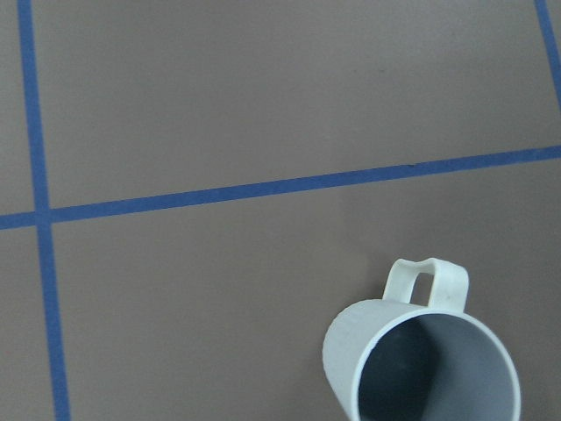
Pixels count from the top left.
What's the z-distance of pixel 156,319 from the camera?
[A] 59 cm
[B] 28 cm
[B] 28 cm
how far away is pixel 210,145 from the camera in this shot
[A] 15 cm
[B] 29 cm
[B] 29 cm
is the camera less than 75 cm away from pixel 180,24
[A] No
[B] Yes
[B] Yes
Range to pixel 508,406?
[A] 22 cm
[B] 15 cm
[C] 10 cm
[A] 22 cm
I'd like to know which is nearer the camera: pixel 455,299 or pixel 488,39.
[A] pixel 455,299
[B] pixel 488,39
[A] pixel 455,299
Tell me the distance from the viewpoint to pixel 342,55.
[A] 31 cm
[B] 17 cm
[A] 31 cm
